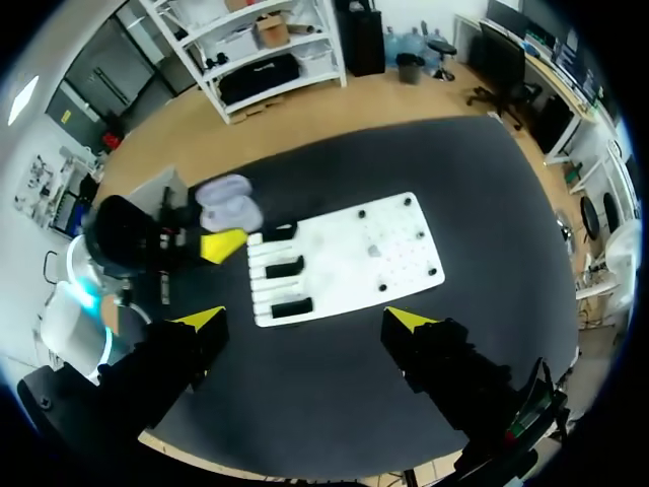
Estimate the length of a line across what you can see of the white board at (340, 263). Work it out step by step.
Real span ≈ 15.5 cm
Edges: (327, 214), (353, 309)
Span in the image = sqrt((353 - 327)^2 + (309 - 214)^2) = 98 px
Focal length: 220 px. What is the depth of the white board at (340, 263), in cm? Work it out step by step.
Depth = focal length * real span / span in the image = 220 * 15.5 / 98 = 34.8 cm
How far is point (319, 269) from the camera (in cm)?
32.3
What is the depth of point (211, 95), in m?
1.433
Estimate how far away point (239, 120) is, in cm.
168.4
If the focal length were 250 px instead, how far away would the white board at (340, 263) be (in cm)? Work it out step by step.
Depth = focal length * real span / span in the image = 250 * 15.5 / 98 = 39.5 cm
